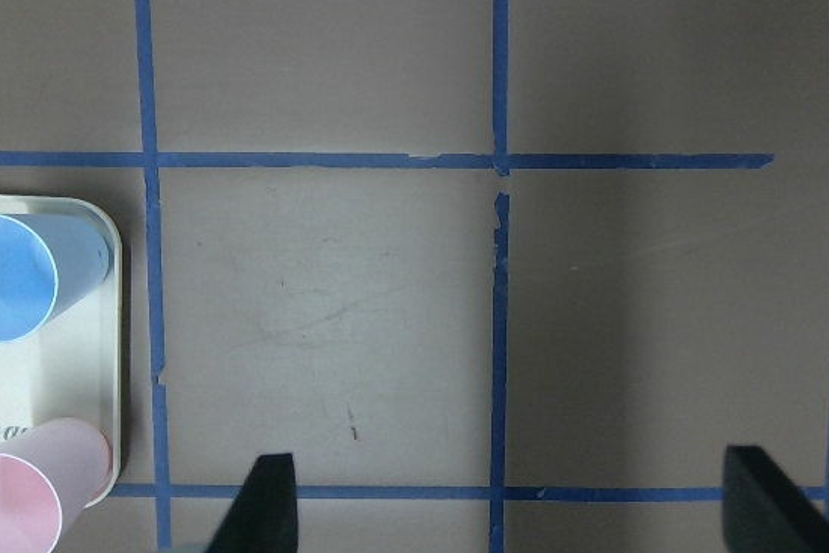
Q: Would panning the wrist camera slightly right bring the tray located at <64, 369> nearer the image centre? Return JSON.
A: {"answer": "no"}
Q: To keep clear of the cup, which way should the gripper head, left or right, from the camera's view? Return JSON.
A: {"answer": "right"}
